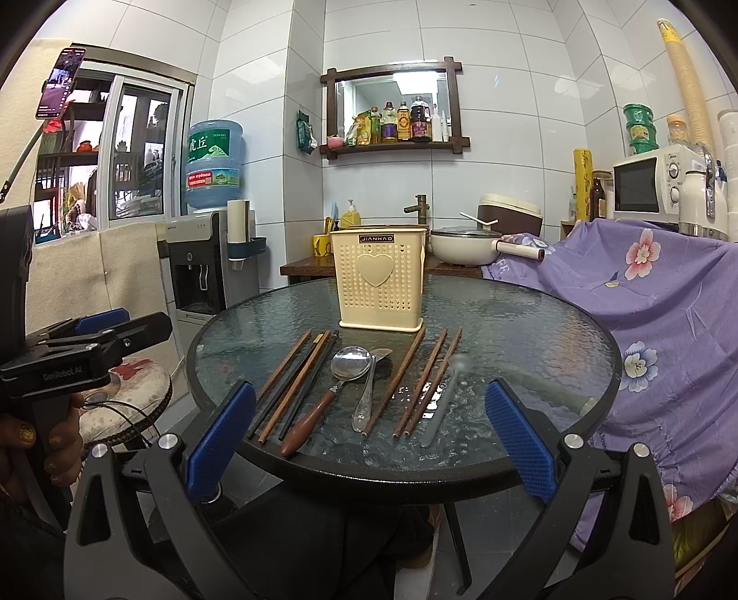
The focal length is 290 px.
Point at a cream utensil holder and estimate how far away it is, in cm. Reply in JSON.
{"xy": [379, 279], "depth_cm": 42.6}
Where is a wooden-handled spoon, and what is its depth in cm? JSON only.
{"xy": [346, 369], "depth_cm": 30.7}
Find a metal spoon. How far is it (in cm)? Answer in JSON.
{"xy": [367, 393], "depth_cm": 27.8}
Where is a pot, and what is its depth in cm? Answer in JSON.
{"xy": [466, 247], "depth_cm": 94.2}
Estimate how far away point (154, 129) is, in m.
0.87
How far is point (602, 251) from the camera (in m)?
0.74
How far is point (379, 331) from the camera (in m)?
0.45
